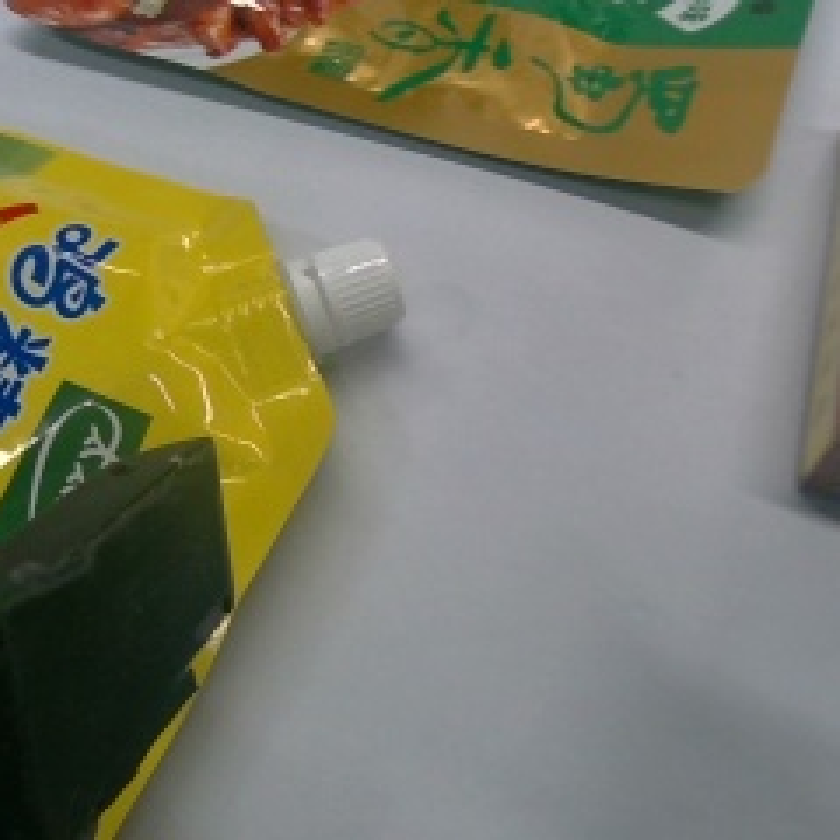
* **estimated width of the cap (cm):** 2
